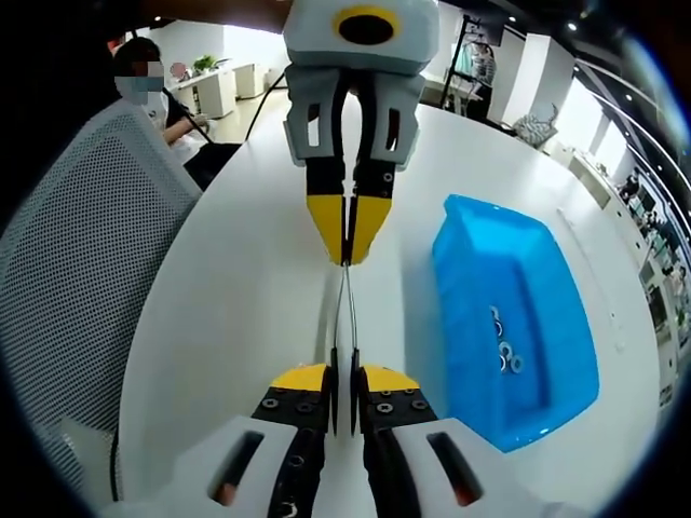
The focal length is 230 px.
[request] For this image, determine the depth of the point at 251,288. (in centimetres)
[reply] 15.1
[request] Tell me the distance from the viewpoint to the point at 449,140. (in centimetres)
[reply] 36.8
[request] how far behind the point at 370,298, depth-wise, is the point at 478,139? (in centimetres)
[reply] 26.5
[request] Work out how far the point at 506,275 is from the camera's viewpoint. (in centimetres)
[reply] 17.7
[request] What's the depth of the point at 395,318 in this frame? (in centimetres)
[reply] 14.9
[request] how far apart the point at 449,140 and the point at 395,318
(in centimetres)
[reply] 39.2
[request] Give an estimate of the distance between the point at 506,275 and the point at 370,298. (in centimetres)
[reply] 13.6
